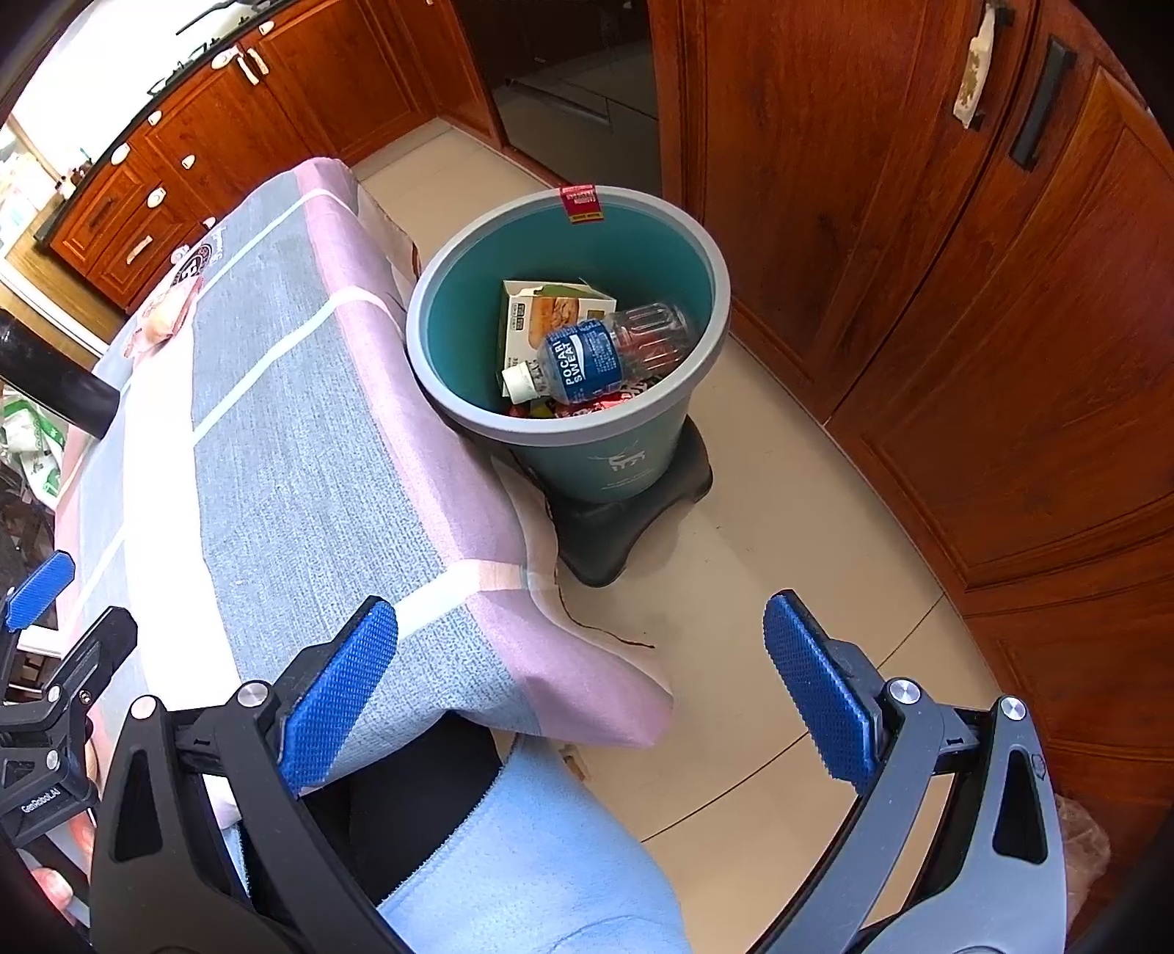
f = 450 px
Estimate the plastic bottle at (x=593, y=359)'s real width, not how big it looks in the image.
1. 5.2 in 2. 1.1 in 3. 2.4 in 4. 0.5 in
3
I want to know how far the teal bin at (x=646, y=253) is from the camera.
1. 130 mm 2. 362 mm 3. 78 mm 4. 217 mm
2
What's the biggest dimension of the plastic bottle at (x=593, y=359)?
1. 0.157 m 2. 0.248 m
1
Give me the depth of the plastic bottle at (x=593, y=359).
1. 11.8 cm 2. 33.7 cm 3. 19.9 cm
2
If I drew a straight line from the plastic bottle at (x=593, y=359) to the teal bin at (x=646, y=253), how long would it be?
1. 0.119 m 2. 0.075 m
1
